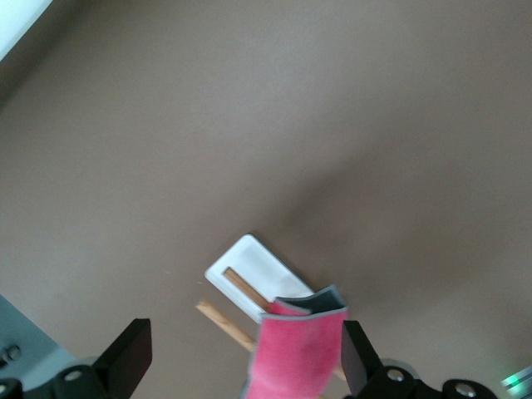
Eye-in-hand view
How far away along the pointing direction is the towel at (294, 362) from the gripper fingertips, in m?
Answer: 0.231 metres
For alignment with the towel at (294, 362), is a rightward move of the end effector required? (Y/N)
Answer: Y
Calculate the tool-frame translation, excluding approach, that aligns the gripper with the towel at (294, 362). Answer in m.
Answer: 0.043 metres right and 0.161 metres down
